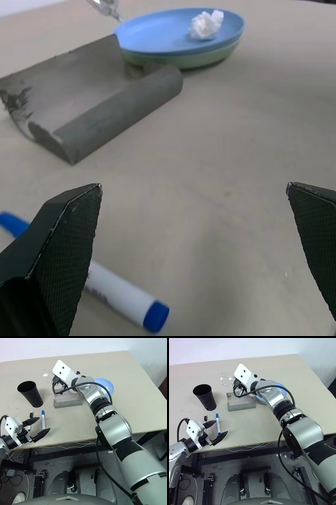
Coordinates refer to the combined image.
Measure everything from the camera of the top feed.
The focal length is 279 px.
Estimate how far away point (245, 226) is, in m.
0.170
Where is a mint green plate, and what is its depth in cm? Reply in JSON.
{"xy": [184, 60], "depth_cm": 33.8}
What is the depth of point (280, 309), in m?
0.133
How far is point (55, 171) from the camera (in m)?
0.221
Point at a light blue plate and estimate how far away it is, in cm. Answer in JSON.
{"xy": [178, 35], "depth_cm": 42.5}
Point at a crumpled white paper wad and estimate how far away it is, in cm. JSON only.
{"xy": [206, 22], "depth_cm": 38.5}
